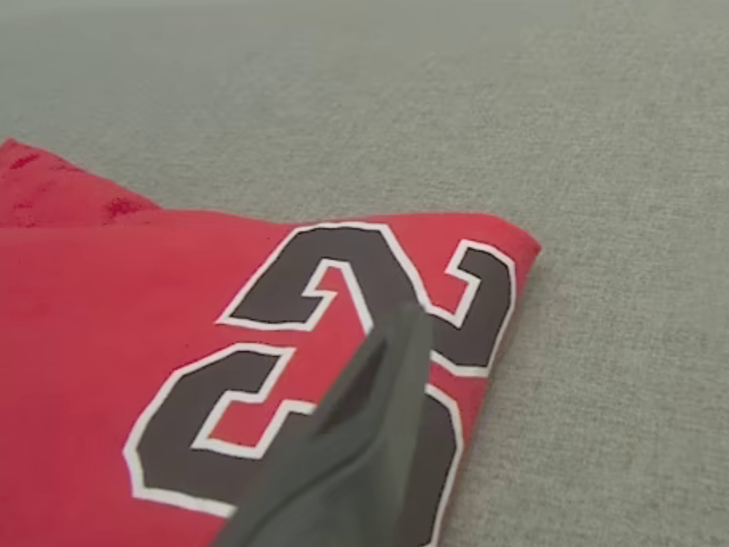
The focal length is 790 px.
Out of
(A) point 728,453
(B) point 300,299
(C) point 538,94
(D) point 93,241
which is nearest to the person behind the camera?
(A) point 728,453

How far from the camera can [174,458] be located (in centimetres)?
19.3

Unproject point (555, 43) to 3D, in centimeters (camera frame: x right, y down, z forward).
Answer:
(8.4, -10.5, 34.6)

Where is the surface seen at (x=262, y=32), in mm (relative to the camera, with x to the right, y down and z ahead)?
(-55, -132, 453)

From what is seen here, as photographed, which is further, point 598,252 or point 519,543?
point 598,252

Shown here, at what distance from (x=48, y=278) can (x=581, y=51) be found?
22.1cm

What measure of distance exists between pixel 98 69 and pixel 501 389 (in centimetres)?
35.0

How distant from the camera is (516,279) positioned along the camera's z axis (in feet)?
0.721

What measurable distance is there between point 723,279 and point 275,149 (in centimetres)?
19.5

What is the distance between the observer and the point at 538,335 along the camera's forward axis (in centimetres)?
21.9

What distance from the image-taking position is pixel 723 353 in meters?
0.194

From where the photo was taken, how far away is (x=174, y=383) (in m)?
0.210

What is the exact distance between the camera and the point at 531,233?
0.251 metres

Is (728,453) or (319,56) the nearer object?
(728,453)

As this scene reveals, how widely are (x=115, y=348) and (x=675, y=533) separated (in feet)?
0.486

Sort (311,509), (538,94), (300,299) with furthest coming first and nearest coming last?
(538,94) > (300,299) > (311,509)

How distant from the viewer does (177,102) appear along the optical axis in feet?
1.318

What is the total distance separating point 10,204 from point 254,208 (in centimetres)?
7.9

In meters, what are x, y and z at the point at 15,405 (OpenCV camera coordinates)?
(-0.084, 0.032, 0.221)

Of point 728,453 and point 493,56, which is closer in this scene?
point 728,453

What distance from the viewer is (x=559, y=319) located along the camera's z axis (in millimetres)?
221

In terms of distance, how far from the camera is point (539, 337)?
21.9cm

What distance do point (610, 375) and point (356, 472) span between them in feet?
0.441
